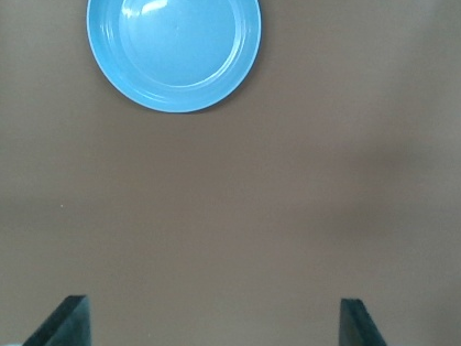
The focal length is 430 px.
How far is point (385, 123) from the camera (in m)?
0.541
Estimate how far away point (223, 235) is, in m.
0.569
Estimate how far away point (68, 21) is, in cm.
50.6
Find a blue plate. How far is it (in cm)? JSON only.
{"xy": [174, 14], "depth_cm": 50.2}
